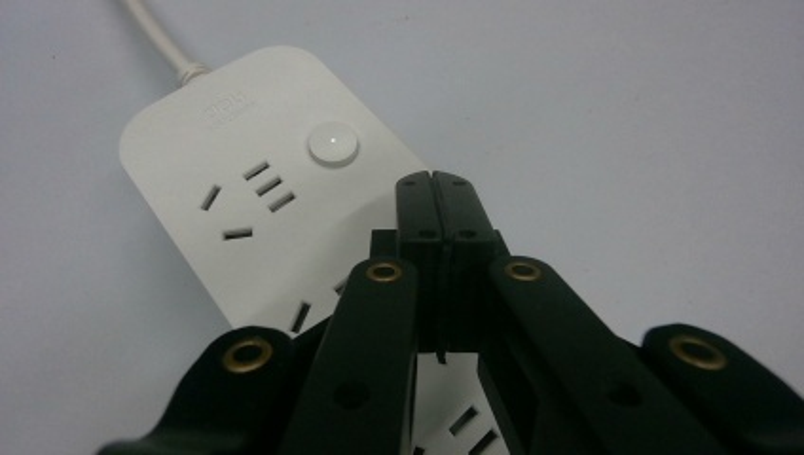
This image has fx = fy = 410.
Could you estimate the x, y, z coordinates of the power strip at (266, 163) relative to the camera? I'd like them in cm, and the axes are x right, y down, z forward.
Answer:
(-3.9, -1.8, 11.9)
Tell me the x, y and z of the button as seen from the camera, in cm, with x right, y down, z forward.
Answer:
(-2.0, -2.4, 12.0)
